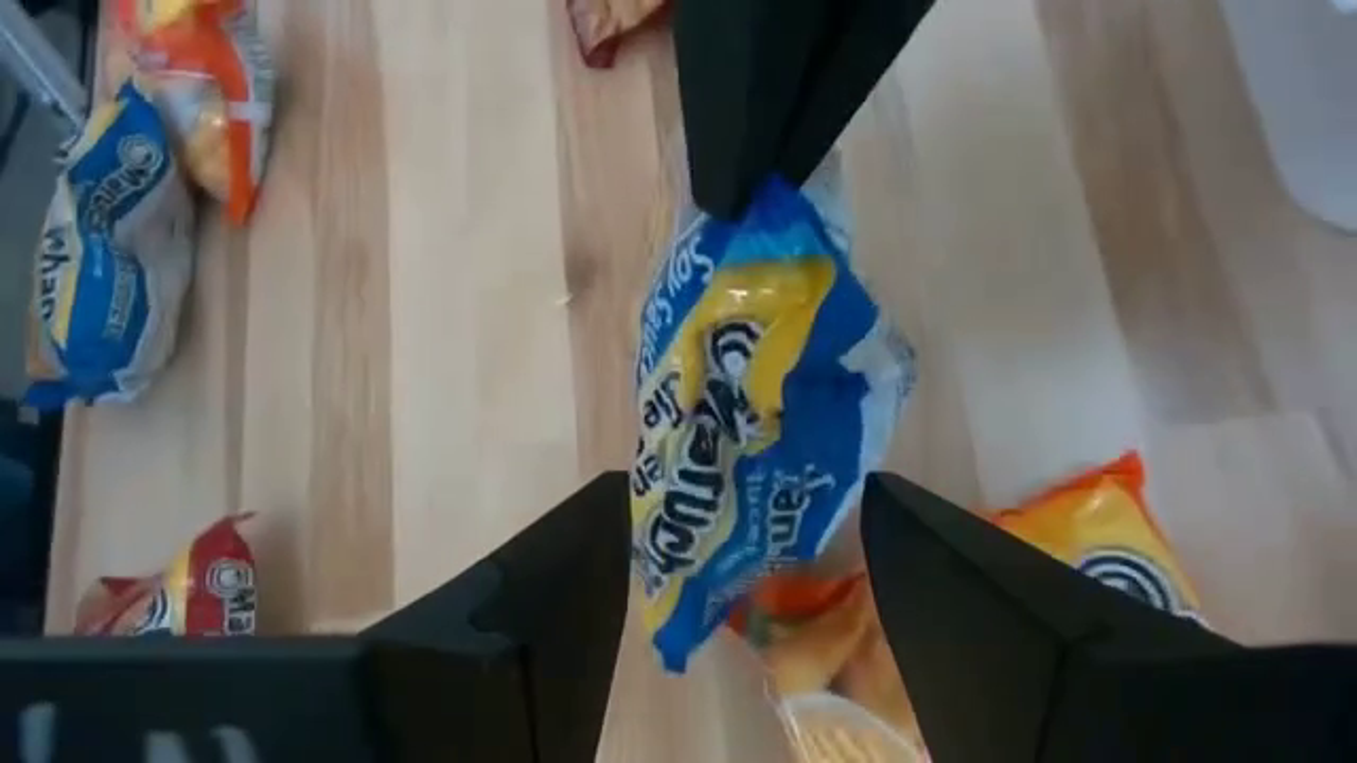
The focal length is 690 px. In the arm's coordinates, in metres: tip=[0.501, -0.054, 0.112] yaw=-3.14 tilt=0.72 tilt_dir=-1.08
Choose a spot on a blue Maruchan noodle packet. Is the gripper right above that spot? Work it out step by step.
Blue Maruchan noodle packet: at (747, 414)
Where the gripper would land: (775, 509)
Error right in the image ≈ -0.002 m
Error up in the image ≈ 0.015 m
Image right, in the arm's axes = (cos(yaw), sin(yaw)) = (cos(-3.14), sin(-3.14)) = (-1.000, -0.002)
Image up, in the arm's axes = (-sin(yaw), cos(yaw)) = (0.002, -1.000)
Move = error right × image right + error up × image up = -0.002 × (-1.000, -0.002) + 0.015 × (0.002, -1.000) = (0.002, -0.015) m
New position = tip + move = (0.501, -0.054) + (0.002, -0.015) = (0.503, -0.069) m
Length of the move = √(0.002² + (-0.015)²) = 0.015 m
Lined up (within 0.02 m)? 0.015 < 0.02, so yes
